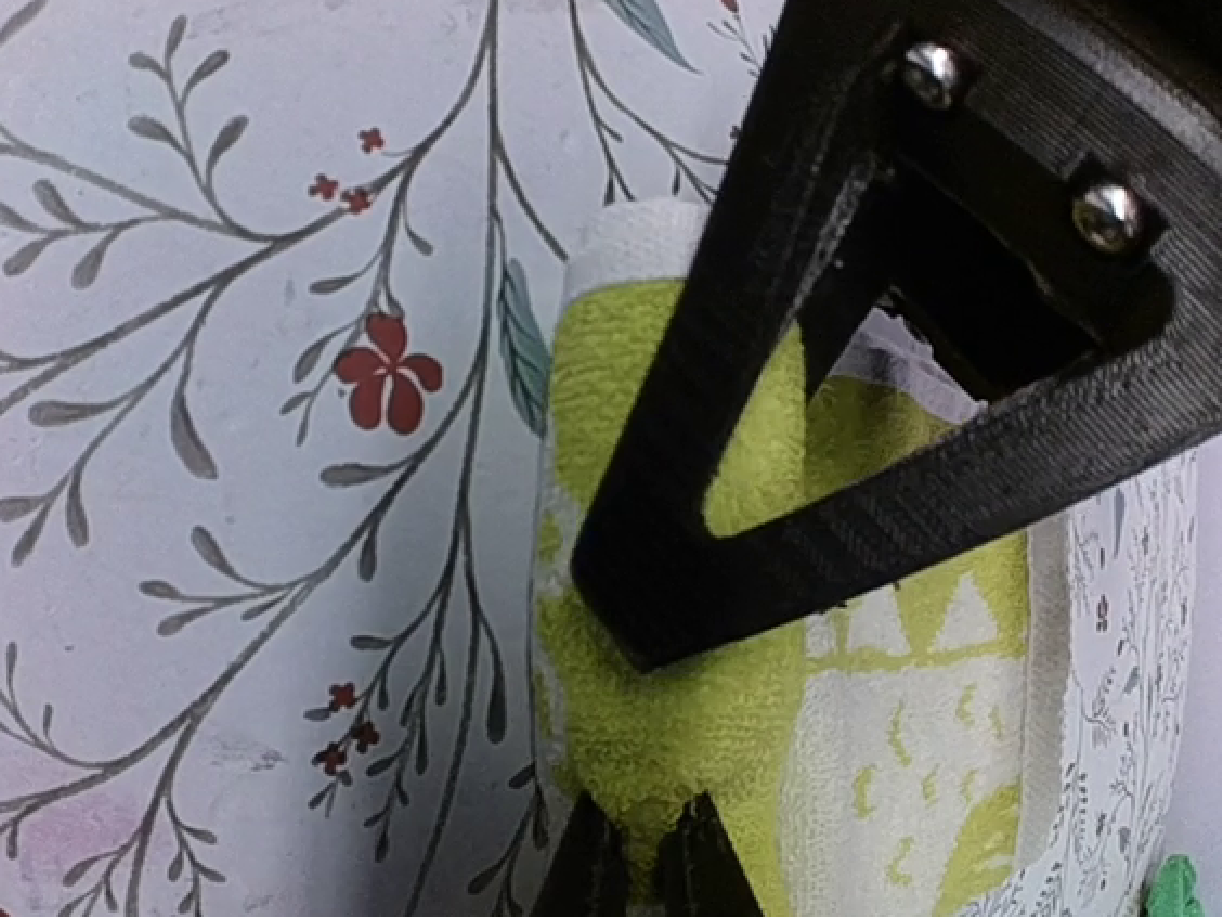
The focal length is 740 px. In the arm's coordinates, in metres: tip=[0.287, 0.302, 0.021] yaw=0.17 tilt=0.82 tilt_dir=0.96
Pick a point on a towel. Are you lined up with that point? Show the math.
Towel: at (872, 746)
Going straight down, the gripper lands at: (582, 787)
Offset right in the picture ≈ 0.056 m
Offset up in the picture ≈ -0.004 m
Picture right, in the arm's axes = (cos(yaw), sin(yaw)) = (cos(0.17), sin(0.17)) = (0.986, 0.169)
Picture up, in the arm's axes = (-sin(yaw), cos(yaw)) = (-0.169, 0.986)
Move = offset right × picture right + offset up × picture up = 0.056 × (0.986, 0.169) + (-0.004) × (-0.169, 0.986) = (0.056, 0.006) m
Target = tip + move = (0.287, 0.302) + (0.056, 0.006) = (0.343, 0.308) m
Length of the move = √(0.056² + 0.006²) = 0.056 m
Lined up (within 0.02 m)? 0.056 ≥ 0.02, so no
